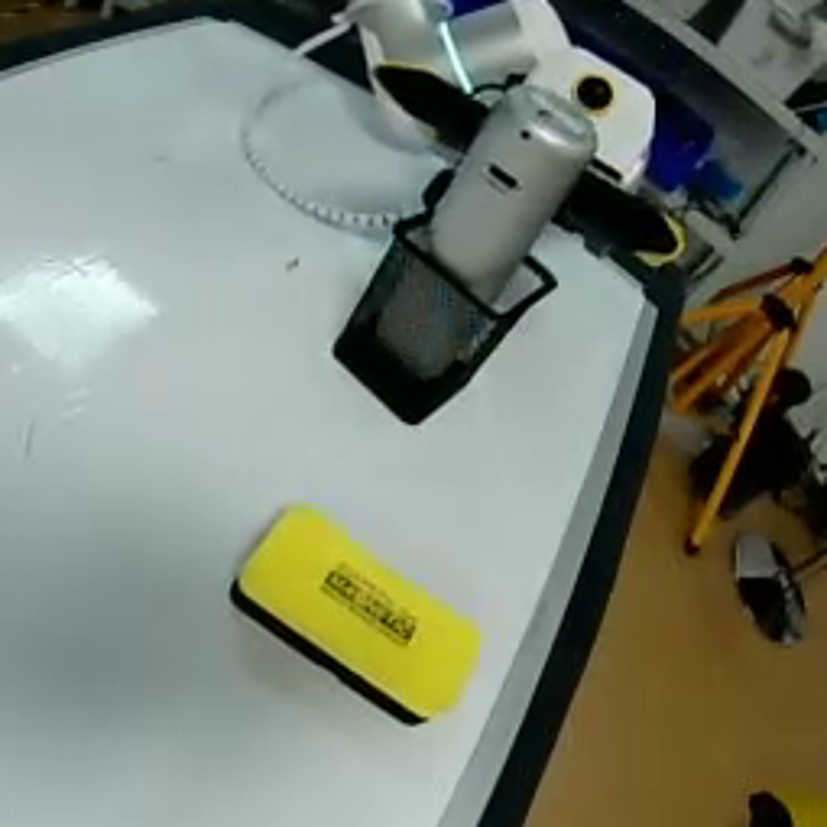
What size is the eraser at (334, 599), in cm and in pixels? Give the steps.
True size: about 11.1 cm
Opposite edges: (259, 543), (461, 695)
Size in the image = sqrt((461 - 259)^2 + (695 - 543)^2) = 253 px
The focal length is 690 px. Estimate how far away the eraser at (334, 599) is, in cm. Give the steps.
Depth = focal length * true size / size in the image = 690 * 11.1 / 253 = 30.3 cm
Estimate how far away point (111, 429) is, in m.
0.32
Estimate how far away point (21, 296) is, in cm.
33.5
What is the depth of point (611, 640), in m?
1.46
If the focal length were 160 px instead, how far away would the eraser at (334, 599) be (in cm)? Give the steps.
Depth = focal length * true size / size in the image = 160 * 11.1 / 253 = 7.0 cm
